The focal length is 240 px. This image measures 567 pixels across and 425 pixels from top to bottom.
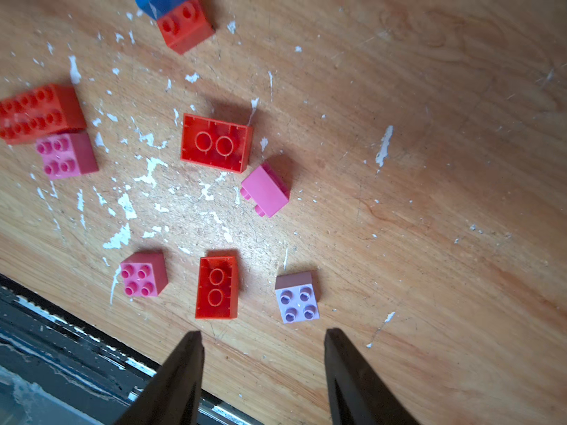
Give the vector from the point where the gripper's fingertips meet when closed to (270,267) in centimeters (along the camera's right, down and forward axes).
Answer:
(-0.6, -0.2, 12.3)

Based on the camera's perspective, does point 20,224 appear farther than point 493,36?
Yes

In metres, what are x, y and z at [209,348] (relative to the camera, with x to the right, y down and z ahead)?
(-0.079, 0.133, 0.248)

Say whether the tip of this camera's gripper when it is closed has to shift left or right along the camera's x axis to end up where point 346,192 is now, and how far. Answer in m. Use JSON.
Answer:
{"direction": "right", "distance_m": 0.058}

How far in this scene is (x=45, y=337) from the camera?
263 mm

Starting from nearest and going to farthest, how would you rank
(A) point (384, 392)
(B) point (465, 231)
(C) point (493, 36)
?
(A) point (384, 392), (C) point (493, 36), (B) point (465, 231)

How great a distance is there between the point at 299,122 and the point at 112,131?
0.524 ft

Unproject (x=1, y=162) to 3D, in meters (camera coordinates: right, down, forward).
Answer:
(-0.274, -0.045, 0.206)

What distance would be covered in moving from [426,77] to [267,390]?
0.989 ft

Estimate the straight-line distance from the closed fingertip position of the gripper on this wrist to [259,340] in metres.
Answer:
0.163

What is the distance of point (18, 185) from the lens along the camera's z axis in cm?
21.1

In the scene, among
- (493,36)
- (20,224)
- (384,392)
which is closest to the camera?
(384,392)

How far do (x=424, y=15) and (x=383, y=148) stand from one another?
0.267 ft

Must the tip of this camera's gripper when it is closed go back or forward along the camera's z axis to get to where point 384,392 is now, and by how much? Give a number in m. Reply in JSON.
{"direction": "back", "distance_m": 0.029}

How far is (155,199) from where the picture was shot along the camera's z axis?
20.7 centimetres

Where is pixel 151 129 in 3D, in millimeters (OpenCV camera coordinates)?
(-112, -65, 190)

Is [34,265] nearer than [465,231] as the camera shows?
No

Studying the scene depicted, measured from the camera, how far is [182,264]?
0.223m

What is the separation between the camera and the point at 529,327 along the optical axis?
0.220m

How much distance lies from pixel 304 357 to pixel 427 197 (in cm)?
17.9

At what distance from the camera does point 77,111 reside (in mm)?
184

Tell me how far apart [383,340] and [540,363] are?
0.424ft

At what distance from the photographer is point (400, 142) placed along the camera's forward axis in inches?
7.26

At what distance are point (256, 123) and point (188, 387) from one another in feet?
0.529

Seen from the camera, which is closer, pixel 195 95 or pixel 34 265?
pixel 195 95

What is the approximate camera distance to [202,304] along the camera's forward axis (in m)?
0.200

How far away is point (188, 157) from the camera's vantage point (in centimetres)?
17.2
